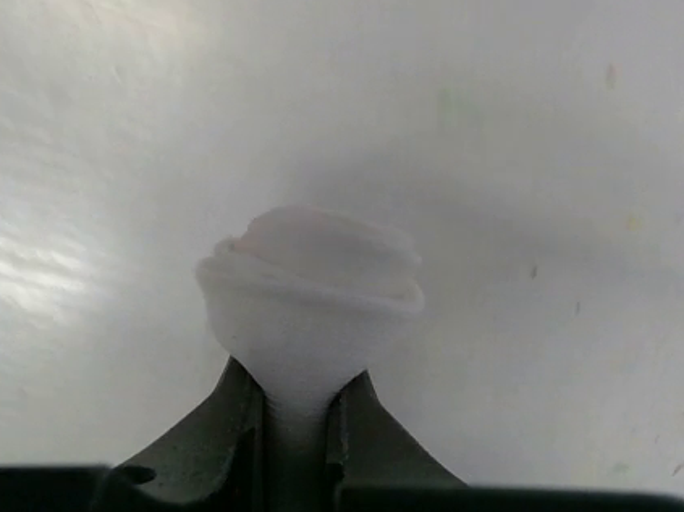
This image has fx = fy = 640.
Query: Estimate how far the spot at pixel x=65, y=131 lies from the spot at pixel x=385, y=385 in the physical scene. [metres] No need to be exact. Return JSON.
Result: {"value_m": 0.14}
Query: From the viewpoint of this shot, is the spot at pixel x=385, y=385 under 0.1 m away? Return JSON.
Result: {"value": false}
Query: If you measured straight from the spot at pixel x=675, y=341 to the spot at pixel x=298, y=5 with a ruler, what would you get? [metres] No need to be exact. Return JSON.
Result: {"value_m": 0.20}
